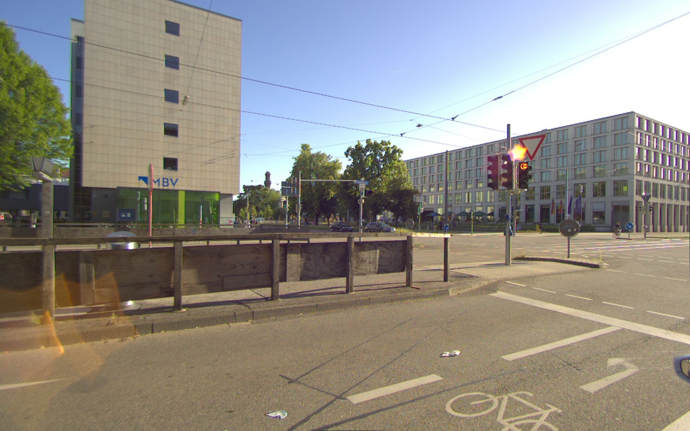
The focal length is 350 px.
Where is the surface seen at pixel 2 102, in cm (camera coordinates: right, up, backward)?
(-2103, 678, -2158)

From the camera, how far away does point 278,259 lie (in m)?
5.87

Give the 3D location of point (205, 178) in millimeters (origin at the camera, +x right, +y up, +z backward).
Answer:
(-15032, 4060, -37436)

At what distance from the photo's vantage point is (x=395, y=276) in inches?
319

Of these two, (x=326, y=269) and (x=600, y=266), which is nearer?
(x=326, y=269)

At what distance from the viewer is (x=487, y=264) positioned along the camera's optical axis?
10796 mm

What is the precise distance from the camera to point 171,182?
106 feet

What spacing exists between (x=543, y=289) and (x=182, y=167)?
36.2m

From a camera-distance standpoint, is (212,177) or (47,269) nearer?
(47,269)

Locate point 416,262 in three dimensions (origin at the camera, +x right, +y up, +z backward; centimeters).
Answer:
(224, -138, -1144)

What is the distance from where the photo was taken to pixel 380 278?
8082 mm

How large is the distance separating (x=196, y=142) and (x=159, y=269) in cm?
3565

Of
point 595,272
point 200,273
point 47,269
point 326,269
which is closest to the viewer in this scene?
point 47,269

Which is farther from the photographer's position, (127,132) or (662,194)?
(662,194)

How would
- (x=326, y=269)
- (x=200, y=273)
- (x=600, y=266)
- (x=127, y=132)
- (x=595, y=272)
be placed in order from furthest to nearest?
(x=127, y=132)
(x=600, y=266)
(x=595, y=272)
(x=326, y=269)
(x=200, y=273)

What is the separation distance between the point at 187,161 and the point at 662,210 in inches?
3733

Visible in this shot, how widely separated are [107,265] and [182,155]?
35.2 meters

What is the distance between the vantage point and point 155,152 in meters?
35.0

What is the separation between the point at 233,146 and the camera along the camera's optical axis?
38908 millimetres

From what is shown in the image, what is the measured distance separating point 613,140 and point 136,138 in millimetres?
84704

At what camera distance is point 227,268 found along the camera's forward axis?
5416 mm

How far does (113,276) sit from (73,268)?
1.47 ft

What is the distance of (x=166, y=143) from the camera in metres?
35.5
